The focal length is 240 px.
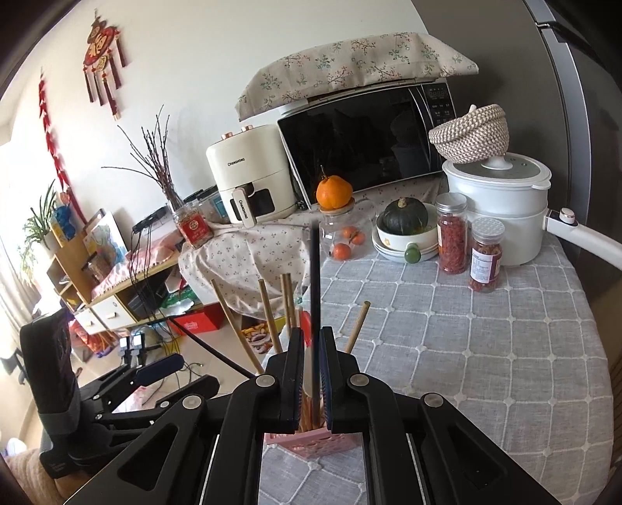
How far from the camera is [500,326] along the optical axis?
27.6 cm

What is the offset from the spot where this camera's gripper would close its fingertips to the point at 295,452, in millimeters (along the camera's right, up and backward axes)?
(-21, -163, -83)

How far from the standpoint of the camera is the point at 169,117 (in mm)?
699

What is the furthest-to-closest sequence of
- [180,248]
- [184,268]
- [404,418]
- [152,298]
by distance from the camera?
[152,298] > [180,248] > [184,268] > [404,418]

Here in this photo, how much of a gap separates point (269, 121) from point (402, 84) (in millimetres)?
507

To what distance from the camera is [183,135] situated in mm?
752

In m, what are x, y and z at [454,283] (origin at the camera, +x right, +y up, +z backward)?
(0.259, -0.018, -0.383)

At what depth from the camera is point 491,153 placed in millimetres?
284

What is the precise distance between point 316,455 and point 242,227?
621 millimetres

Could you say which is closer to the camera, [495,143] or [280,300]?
[495,143]

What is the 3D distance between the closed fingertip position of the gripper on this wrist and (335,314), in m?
0.310

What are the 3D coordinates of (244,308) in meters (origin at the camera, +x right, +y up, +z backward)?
(-0.222, -0.115, -0.757)

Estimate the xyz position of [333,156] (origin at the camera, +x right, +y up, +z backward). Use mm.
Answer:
(50, 280, -525)

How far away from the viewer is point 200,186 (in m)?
0.882

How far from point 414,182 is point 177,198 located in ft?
2.893

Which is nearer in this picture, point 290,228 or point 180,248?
point 290,228

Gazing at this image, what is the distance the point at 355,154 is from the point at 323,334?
528mm

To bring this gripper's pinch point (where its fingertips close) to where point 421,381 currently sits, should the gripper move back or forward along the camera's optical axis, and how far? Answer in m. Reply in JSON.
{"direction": "forward", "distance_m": 0.145}

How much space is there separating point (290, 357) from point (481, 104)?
33.21 inches

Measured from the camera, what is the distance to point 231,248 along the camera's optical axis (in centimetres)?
69.6

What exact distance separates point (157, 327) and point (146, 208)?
0.587 meters

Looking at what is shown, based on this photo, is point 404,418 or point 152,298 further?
point 152,298

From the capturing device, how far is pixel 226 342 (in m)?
0.945

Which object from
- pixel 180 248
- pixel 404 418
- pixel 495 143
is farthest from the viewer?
pixel 180 248

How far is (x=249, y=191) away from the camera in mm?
626

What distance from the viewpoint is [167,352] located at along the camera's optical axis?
1.003 metres

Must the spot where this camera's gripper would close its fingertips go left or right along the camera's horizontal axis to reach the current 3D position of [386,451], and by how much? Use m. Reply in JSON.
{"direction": "right", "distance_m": 0.018}
